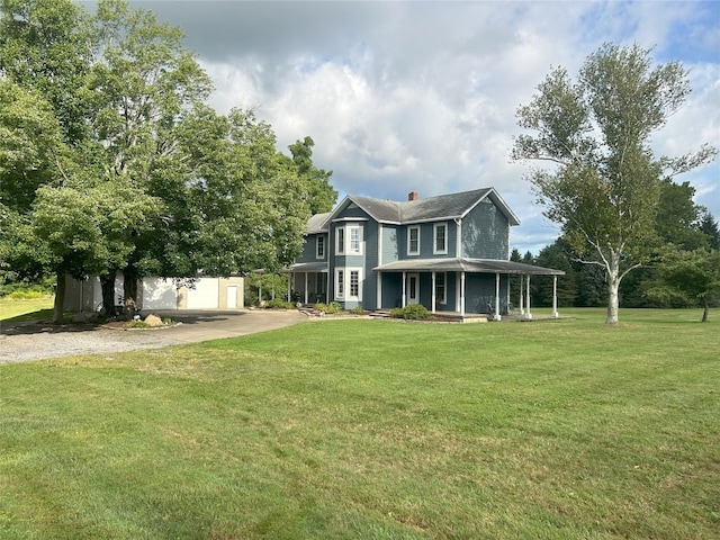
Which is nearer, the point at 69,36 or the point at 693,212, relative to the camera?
the point at 69,36

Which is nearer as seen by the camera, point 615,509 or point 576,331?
point 615,509

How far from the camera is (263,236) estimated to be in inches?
960

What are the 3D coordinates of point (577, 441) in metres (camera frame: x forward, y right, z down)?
(5.53, 2.39, 1.88)

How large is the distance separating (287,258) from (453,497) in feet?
80.0

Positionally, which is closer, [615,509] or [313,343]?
[615,509]

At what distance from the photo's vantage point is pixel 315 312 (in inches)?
1121

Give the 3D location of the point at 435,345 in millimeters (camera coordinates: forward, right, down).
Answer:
(13547, 2042, 2042)

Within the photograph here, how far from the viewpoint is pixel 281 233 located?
2648 centimetres

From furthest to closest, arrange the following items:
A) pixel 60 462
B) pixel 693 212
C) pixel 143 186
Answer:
pixel 693 212 → pixel 143 186 → pixel 60 462

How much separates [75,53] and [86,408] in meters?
18.5

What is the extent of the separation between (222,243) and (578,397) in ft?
50.9

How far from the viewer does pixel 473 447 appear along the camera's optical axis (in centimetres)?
534

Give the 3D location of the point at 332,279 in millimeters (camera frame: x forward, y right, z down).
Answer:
(30938, -1692, 587)

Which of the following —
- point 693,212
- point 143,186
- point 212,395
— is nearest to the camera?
point 212,395

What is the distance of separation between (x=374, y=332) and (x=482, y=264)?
1067cm

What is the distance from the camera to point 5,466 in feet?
15.5

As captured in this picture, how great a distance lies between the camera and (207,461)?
488 centimetres

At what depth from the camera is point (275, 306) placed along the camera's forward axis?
3375 cm

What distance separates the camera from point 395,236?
2980 centimetres

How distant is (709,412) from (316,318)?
63.1ft

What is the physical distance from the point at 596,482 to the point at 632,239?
2237cm

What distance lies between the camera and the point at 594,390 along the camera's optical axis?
799 centimetres
